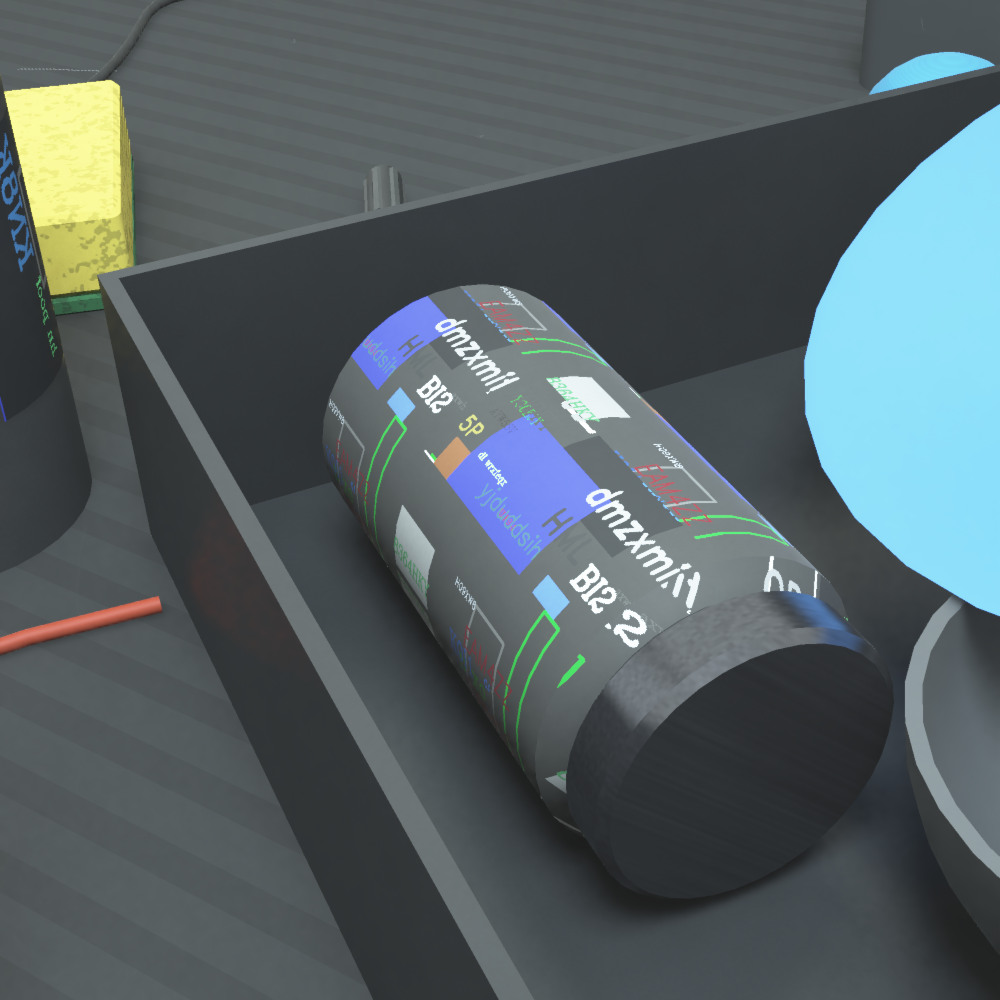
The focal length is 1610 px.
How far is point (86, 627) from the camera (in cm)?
38.2
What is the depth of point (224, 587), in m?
0.32
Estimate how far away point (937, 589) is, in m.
0.38
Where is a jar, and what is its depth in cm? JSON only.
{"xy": [605, 594], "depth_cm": 28.5}
